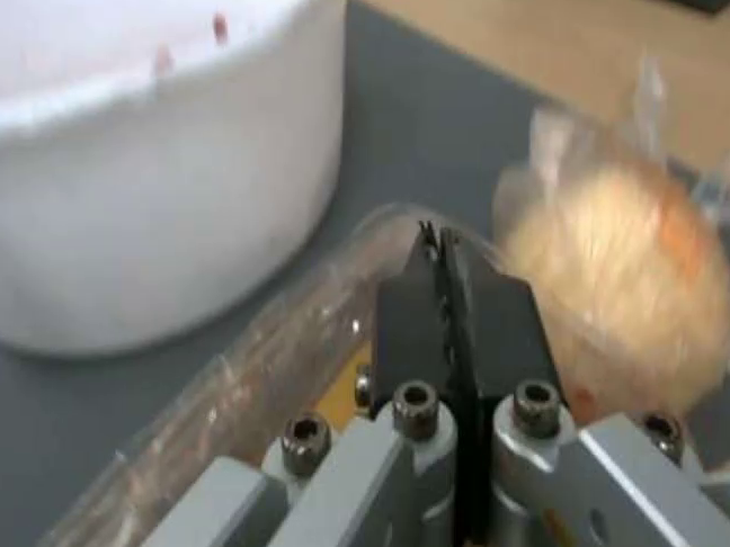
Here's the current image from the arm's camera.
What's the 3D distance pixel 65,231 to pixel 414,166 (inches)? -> It's about 6.5 in.
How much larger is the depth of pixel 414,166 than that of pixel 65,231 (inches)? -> 4.2 in farther.
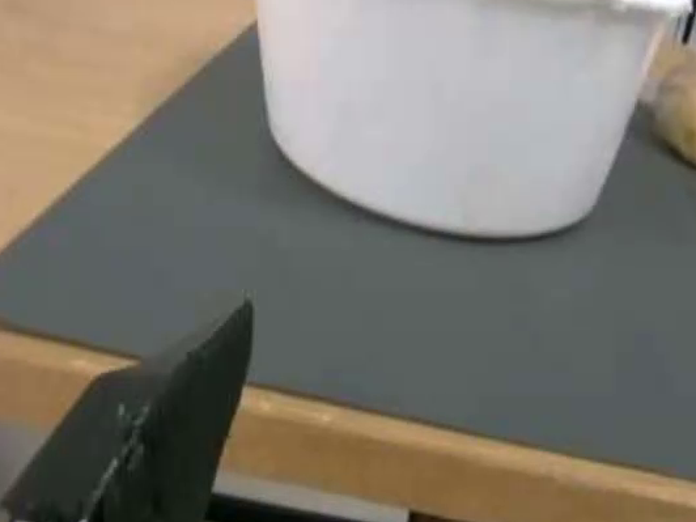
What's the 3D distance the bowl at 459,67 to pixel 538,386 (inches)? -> It's about 4.0 in.
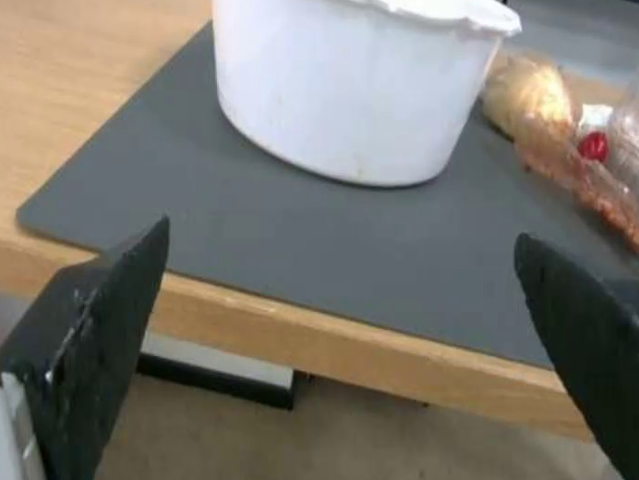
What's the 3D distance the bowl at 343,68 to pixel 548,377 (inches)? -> It's about 6.5 in.
